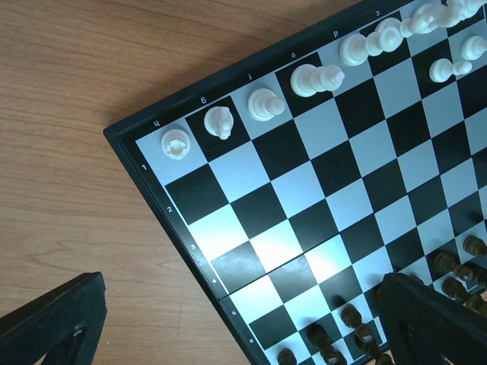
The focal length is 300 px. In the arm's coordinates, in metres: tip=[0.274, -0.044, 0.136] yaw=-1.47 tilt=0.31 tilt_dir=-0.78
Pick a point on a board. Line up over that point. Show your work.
Board: pixel (290, 216)
Where the gripper would land: (204, 198)
Error right in the picture ≈ 0.062 m
Error up in the picture ≈ -0.017 m
Picture right, in the arm's axes = (cos(yaw), sin(yaw)) = (cos(-1.47), sin(-1.47)) = (0.101, -0.995)
Picture up, in the arm's axes = (-sin(yaw), cos(yaw)) = (0.995, 0.101)
Move = error right · picture right + error up · picture up = 0.062 · (0.101, -0.995) + (-0.017) · (0.995, 0.101) = (-0.011, -0.063) m
New position = tip + move = (0.274, -0.044) + (-0.011, -0.063) = (0.263, -0.107) m
Distance to move = √((-0.011)² + (-0.063)²) = 0.064 m
Lined up to begin with (within 0.02 m)? 0.064 ≥ 0.02, so no
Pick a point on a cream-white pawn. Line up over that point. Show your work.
Cream-white pawn: pixel (264, 106)
Where the gripper would land: (204, 198)
Error right in the picture ≈ 0.034 m
Error up in the picture ≈ 0.059 m
Picture right, in the arm's axes = (cos(yaw), sin(yaw)) = (cos(-1.47), sin(-1.47)) = (0.101, -0.995)
Picture up, in the arm's axes = (-sin(yaw), cos(yaw)) = (0.995, 0.101)
Move = error right · picture right + error up · picture up = 0.034 · (0.101, -0.995) + 0.059 · (0.995, 0.101) = (0.062, -0.028) m
New position = tip + move = (0.274, -0.044) + (0.062, -0.028) = (0.336, -0.072) m
Distance to move = √(0.062² + (-0.028)²) = 0.068 m
Lined up to begin with (within 0.02 m)? 0.068 ≥ 0.02, so no
